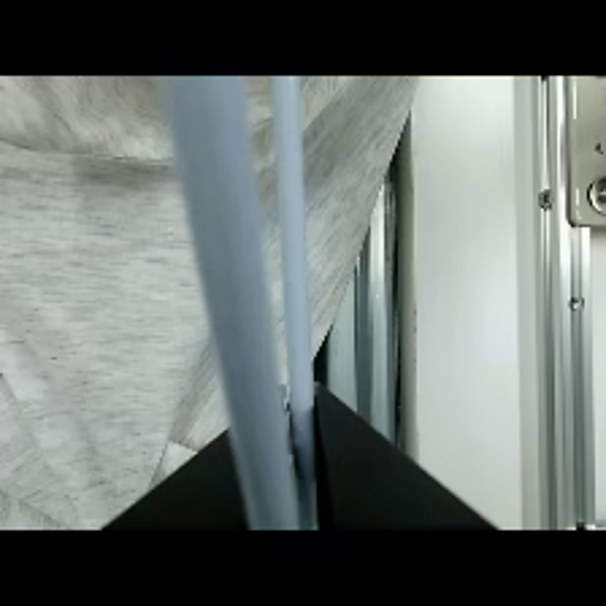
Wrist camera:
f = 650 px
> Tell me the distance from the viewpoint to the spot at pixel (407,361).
Maybe 31.8 cm.
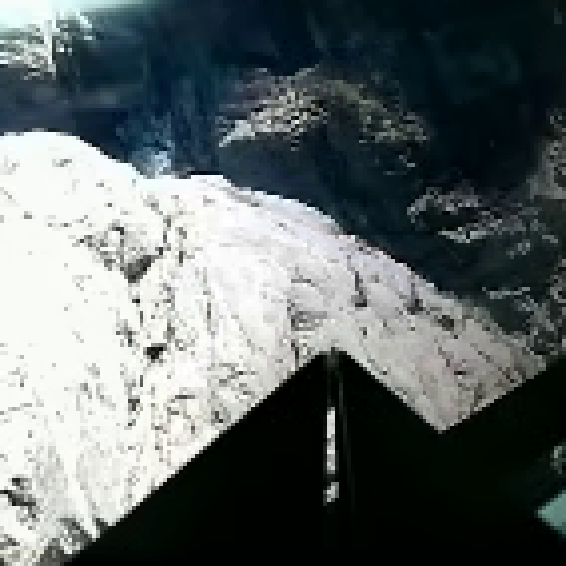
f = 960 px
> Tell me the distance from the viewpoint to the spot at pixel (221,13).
Maybe 45.8 cm.
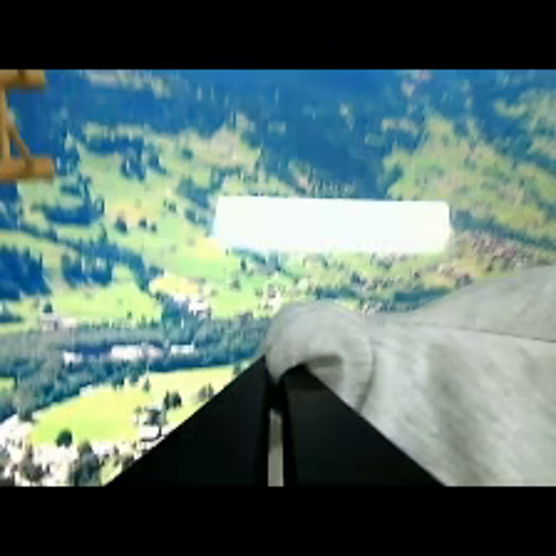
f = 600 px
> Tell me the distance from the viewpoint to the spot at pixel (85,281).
Maybe 43.8 cm.
